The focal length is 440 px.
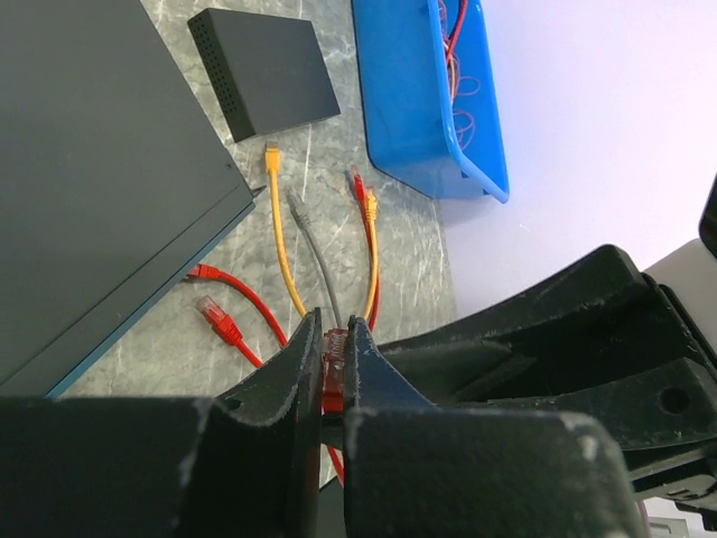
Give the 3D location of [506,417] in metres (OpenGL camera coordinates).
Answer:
(0.011, -0.011, -0.033)

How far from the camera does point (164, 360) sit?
0.287 m

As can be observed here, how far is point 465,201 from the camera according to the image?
0.827 metres

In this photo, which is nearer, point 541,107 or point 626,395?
point 626,395

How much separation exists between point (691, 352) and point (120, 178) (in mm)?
262

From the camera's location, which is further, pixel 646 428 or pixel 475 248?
pixel 475 248

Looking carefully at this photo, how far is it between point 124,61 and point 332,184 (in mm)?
274

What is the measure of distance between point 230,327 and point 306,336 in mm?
223

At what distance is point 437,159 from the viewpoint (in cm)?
54.1

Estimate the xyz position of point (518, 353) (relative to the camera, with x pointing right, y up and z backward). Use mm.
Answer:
(62, -32, -169)

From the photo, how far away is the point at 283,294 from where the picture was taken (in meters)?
0.401

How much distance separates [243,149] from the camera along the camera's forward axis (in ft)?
1.252

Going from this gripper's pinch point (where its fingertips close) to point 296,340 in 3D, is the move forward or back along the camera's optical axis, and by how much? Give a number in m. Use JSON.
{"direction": "back", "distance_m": 0.035}

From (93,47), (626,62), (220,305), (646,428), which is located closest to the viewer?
(646,428)

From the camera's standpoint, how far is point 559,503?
0.029m

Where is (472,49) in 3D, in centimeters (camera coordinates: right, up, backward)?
(20.7, 39.9, -78.2)

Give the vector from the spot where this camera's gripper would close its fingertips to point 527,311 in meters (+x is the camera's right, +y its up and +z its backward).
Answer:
(0.069, 0.003, -0.013)

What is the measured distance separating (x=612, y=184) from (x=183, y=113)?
67.8 centimetres

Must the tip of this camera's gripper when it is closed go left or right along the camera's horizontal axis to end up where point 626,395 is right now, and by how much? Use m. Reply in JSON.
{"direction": "right", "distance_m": 0.086}

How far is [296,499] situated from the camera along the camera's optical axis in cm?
6.4

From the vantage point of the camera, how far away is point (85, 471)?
0.030 m

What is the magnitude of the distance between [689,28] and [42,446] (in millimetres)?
887

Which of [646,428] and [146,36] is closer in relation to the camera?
[646,428]

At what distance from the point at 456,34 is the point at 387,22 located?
0.468ft

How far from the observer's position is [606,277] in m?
0.154

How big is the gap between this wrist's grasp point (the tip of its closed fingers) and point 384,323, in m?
0.416

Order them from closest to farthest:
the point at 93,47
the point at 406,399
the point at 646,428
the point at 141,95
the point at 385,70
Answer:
the point at 406,399 → the point at 646,428 → the point at 93,47 → the point at 141,95 → the point at 385,70
